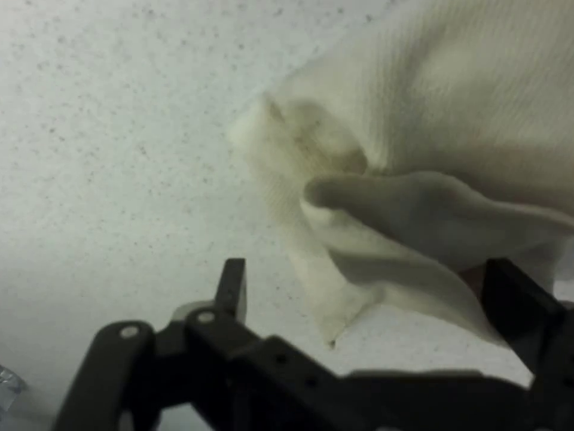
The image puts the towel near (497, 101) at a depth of 5.7 inches.
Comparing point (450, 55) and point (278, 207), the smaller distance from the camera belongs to point (450, 55).
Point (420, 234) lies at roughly 6.7 inches from the camera.
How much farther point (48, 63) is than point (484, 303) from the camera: 1.4 inches.
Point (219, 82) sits 7.1 inches from the camera.
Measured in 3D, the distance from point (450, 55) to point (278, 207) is 3.6 inches.
